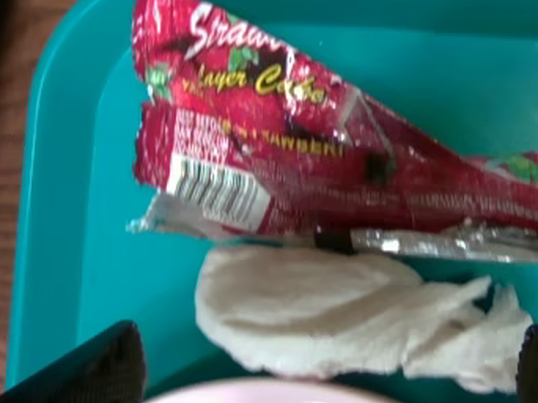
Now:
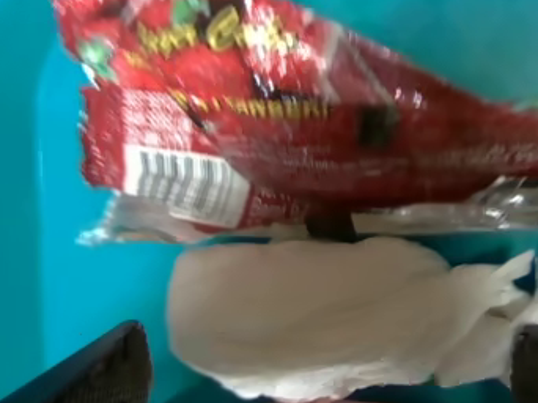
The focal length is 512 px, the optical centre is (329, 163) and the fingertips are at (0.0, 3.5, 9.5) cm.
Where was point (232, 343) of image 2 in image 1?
[245, 324]
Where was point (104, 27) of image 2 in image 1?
[168, 58]
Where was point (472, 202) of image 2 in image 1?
[446, 234]
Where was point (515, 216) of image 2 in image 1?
[478, 250]
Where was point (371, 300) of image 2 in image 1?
[359, 302]
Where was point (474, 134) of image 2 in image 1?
[451, 184]
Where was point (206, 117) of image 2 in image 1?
[244, 142]
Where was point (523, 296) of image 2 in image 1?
[478, 313]
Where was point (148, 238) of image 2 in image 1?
[182, 232]
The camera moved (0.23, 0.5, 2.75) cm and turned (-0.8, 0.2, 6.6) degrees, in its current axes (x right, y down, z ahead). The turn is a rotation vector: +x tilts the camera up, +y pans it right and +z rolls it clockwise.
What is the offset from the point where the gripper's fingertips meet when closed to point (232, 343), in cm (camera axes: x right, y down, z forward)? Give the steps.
Same point in image 1: (245, 324)
Lens distortion: small
Corrected for the turn = (245, 324) rotated by (0.8, -0.2, -6.6) degrees = (262, 325)
Disparity in x = 262 - 232 = 30 px
Pixels from centre = 262 - 329 = -67 px
Depth = (focal length * move right - pixels from centre * move ahead) / disparity = (512 * 0.23 - (-67) * 2.75) / 30 = (117.76 - (-184.25)) / 30 = 302.01 / 30 = 10.1 cm
Right of the camera = (x - centre x) * depth / focal length = (232 - 329) * 10.1 / 512 = -1.9 cm
Down from the camera = (y - centre y) * depth / focal length = (343 - 163) * 10.1 / 512 = 3.6 cm
Offset = (right, down, depth) - fingertips = (-1.9, 3.6, 10.1) - (0.0, 3.5, 9.5) = (-1.9, 0.1, 0.6) cm
Would the fingertips close on that exact spot? maybe
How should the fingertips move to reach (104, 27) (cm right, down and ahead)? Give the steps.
Same point in image 1: (168, 58)
Lens distortion: small
Corrected for the turn = (168, 58) rotated by (0.8, -0.2, -6.6) degrees = (154, 70)
Disparity in x = 154 - 104 = 50 px
Pixels from centre = 154 - 329 = -175 px
Depth = (focal length * move right - pixels from centre * move ahead) / disparity = (512 * 0.23 - (-175) * 2.75) / 50 = (117.76 - (-481.25)) / 50 = 599.01 / 50 = 12.0 cm
Right of the camera = (x - centre x) * depth / focal length = (104 - 329) * 12.0 / 512 = -5.3 cm
Down from the camera = (y - centre y) * depth / focal length = (27 - 163) * 12.0 / 512 = -3.2 cm
Offset = (right, down, depth) - fingertips = (-5.3, -3.2, 12.0) - (0.0, 3.5, 9.5) = (-5.3, -6.7, 2.5) cm
Would the fingertips close on that exact spot? no
